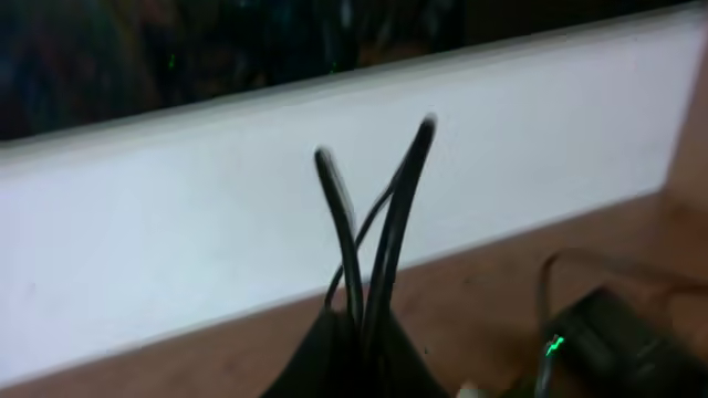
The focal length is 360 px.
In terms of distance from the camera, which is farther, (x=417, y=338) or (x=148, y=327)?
(x=148, y=327)

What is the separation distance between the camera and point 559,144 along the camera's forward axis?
0.689 metres

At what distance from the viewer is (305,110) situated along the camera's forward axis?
52.7 centimetres

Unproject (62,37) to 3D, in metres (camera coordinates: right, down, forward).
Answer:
(-0.463, -0.256, 0.560)

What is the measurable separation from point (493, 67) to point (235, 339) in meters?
0.633

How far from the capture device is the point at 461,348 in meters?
0.555

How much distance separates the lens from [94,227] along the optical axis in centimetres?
52.0

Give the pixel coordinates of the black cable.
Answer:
(373, 217)

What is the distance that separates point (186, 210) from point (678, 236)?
91.6cm

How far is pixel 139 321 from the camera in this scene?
2.007 feet

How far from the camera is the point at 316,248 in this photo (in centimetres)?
64.0

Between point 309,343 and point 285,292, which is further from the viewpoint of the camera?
point 285,292

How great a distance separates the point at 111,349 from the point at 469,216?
2.293 feet

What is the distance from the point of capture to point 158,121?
0.485m

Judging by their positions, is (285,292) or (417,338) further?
(285,292)

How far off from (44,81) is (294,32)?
0.416 m

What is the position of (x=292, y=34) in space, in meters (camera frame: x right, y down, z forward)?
(-0.115, -0.296, 0.643)

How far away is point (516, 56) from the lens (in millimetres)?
583

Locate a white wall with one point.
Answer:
(167,233)
